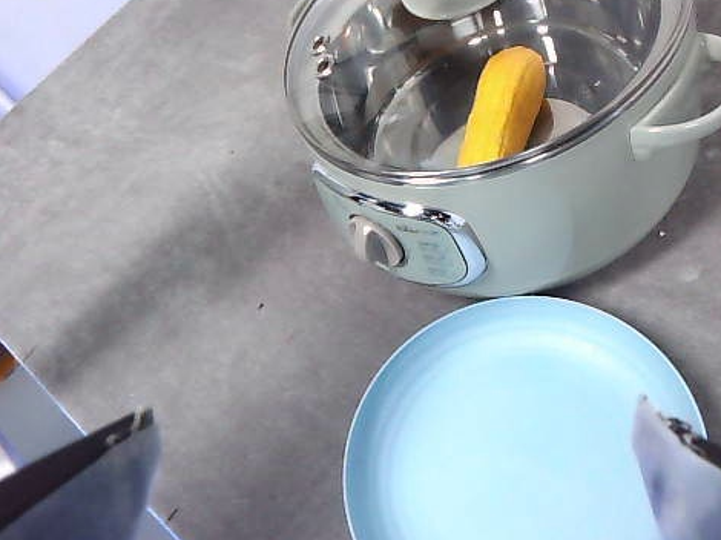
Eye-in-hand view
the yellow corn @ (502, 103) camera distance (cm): 42.5
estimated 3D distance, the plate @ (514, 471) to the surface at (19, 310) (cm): 46.3
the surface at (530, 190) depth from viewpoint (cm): 34.7
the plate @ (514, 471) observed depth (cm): 38.1
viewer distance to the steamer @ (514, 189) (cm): 34.5
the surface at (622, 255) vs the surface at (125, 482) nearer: surface at (125, 482)
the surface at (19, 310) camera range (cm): 62.8
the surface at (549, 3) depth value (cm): 46.0
